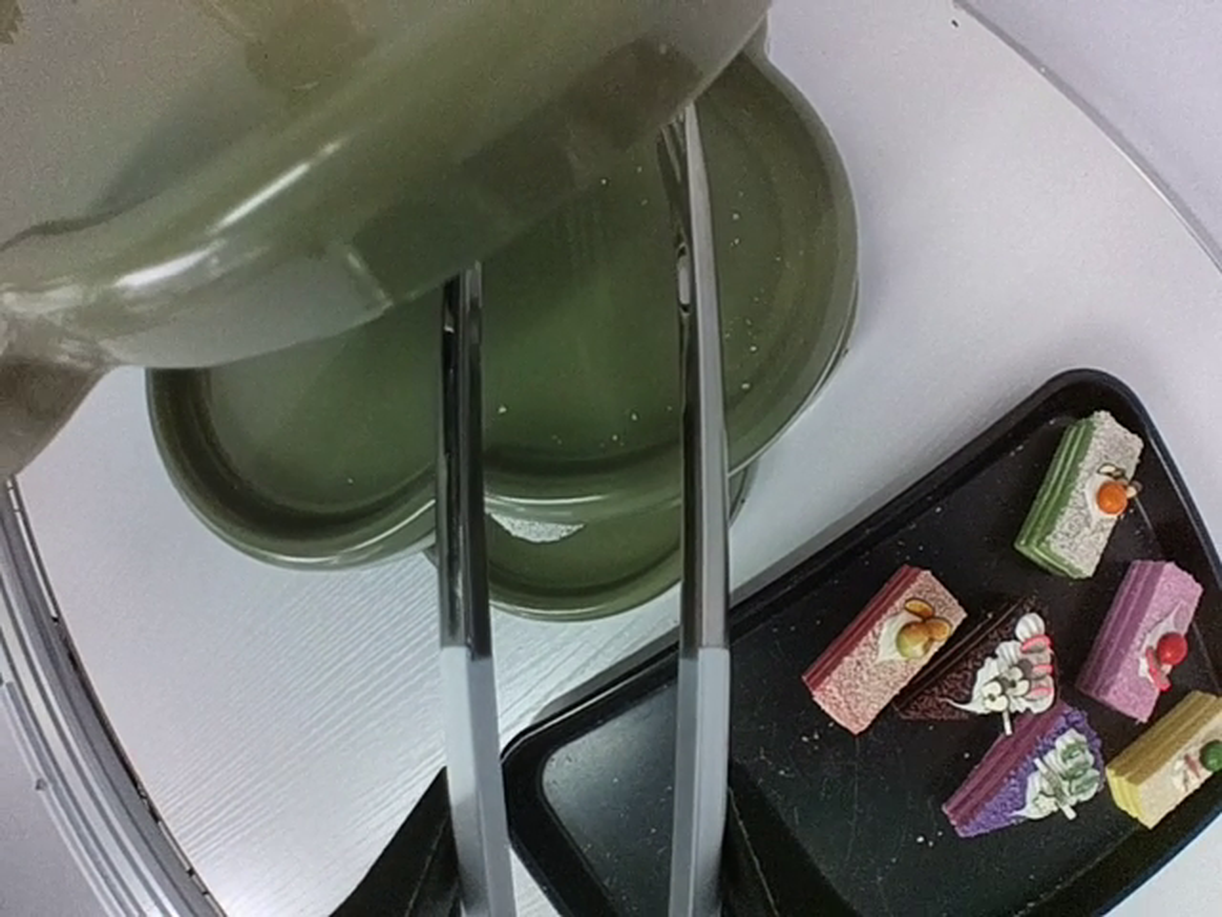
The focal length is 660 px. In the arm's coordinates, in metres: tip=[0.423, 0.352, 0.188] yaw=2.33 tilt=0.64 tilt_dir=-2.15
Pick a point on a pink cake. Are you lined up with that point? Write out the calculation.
Pink cake: at (909, 619)
Going straight down, the gripper lands at: (666, 651)
Offset right in the image: about 0.093 m
Offset up in the image: about 0.011 m
Image right, in the arm's axes = (cos(yaw), sin(yaw)) = (cos(2.33), sin(2.33)) = (-0.688, 0.725)
Image up, in the arm's axes = (-sin(yaw), cos(yaw)) = (-0.725, -0.688)
Move = offset right * image right + offset up * image up = 0.093 * (-0.688, 0.725) + 0.011 * (-0.725, -0.688) = (-0.072, 0.060) m
New position = tip + move = (0.423, 0.352) + (-0.072, 0.060) = (0.351, 0.412) m
Distance to move = sqrt((-0.072)^2 + 0.060^2) = 0.094 m
Lined up (within 0.02 m)? 0.094 >= 0.02, so no
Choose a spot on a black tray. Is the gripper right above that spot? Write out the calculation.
Black tray: at (837, 822)
Going straight down, the gripper lands at: (666, 651)
Offset right in the image: about 0.076 m
Offset up in the image: about -0.086 m
Image right, in the arm's axes = (cos(yaw), sin(yaw)) = (cos(2.33), sin(2.33)) = (-0.688, 0.725)
Image up, in the arm's axes = (-sin(yaw), cos(yaw)) = (-0.725, -0.688)
Move = offset right * image right + offset up * image up = 0.076 * (-0.688, 0.725) + (-0.086) * (-0.725, -0.688) = (0.010, 0.114) m
New position = tip + move = (0.423, 0.352) + (0.010, 0.114) = (0.433, 0.466) m
Distance to move = sqrt(0.010^2 + 0.114^2) = 0.114 m
Lined up (within 0.02 m)? 0.114 >= 0.02, so no
